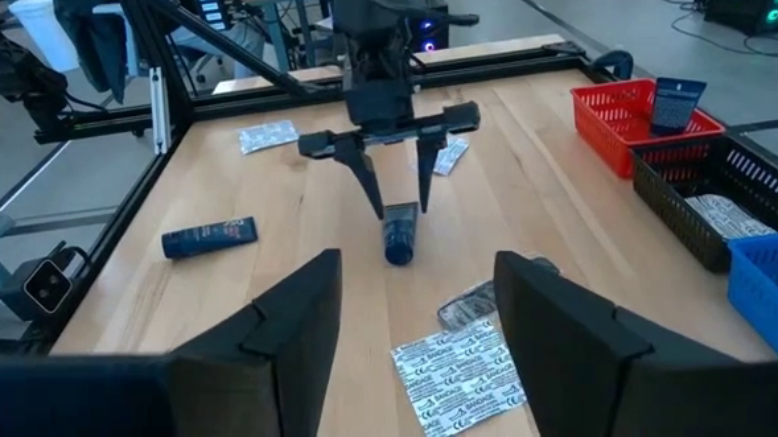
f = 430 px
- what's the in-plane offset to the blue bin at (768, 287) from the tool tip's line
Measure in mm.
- 272 mm to the right, 116 mm down
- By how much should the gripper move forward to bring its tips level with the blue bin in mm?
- 173 mm
